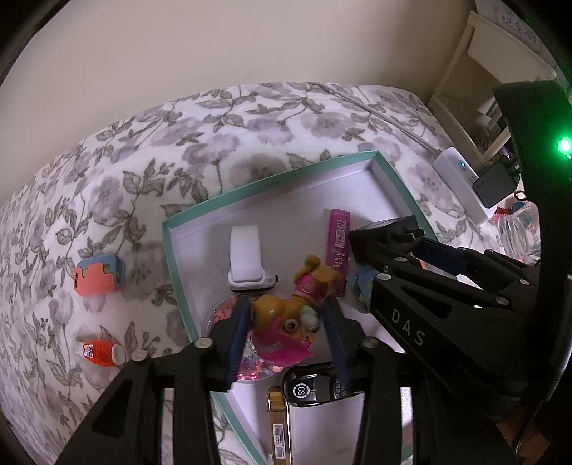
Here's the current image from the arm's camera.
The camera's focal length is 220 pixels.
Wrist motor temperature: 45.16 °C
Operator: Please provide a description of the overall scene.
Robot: A black gripper reaches over a container that holds various small objects, with a small brown and pink toy figure at its fingers. The container rests on a pale fabric with a grey floral pattern, and two small colourful items lie on the fabric to the left.
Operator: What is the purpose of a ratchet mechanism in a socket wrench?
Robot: It allows the wrench to turn a fastener in one direction while the handle swings back freely in the other.
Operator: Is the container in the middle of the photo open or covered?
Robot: Open at the top
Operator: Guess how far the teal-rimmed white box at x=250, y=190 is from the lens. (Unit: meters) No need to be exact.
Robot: approx. 0.19 m
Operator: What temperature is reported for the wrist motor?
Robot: The reported wrist motor temperature is 45.16 °C.
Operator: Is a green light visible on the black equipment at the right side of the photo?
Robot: Yes, a green light is visible on the black equipment.
